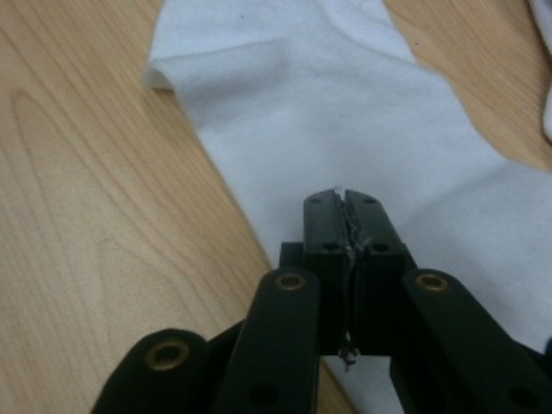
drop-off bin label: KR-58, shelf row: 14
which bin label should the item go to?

it should go to the bin labelled KR-58.

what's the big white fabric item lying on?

it's lying on a surface with a light wood grain.

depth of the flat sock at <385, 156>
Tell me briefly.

Approximately 4.6 in.

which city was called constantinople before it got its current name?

istanbul used to be called constantinople.

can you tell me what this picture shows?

a black gripper is held over a white sock laid out on a wooden tabletop, with a bit of another white item at the right edge.

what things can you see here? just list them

white sock, wooden tabletop, black gripper, part of another white item

